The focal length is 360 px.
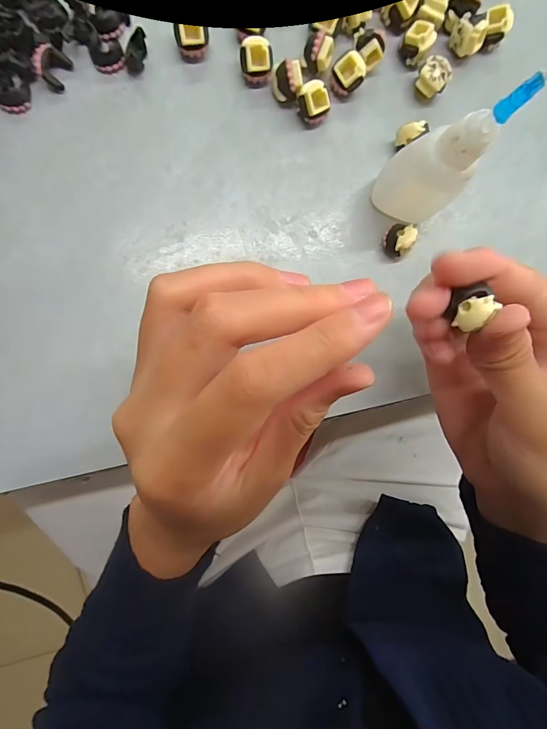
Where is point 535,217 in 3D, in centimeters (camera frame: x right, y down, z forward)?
(15.4, -8.6, 21.0)

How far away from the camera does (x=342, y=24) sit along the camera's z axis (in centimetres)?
18.2

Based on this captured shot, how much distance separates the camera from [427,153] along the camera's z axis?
5.98 inches

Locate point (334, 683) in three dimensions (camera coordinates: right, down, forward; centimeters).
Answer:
(3.4, 17.9, 20.0)

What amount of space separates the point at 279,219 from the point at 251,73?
7.0cm

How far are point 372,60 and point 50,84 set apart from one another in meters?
0.159

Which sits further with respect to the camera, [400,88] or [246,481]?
[400,88]

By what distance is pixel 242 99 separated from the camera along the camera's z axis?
186 millimetres

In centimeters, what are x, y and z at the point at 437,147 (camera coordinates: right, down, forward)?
(6.7, -8.9, 14.7)

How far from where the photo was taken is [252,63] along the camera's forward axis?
17.5 centimetres

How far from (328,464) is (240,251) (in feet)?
0.950

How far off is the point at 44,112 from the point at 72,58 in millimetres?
29

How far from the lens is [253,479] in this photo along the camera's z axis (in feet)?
0.418

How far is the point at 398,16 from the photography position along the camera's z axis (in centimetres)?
18.4

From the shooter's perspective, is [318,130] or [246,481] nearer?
[246,481]

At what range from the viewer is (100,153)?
0.178 meters

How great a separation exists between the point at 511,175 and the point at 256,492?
8.99 inches

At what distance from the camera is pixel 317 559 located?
323mm

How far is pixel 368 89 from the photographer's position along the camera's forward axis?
193mm

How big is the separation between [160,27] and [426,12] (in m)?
0.135
